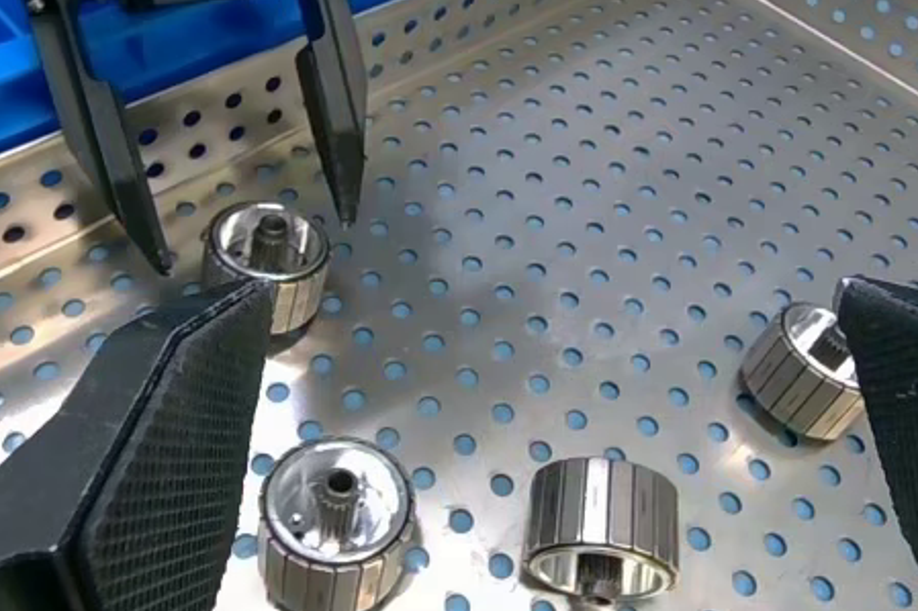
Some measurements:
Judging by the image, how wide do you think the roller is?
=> 0.034 m
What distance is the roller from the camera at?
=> 0.176 m
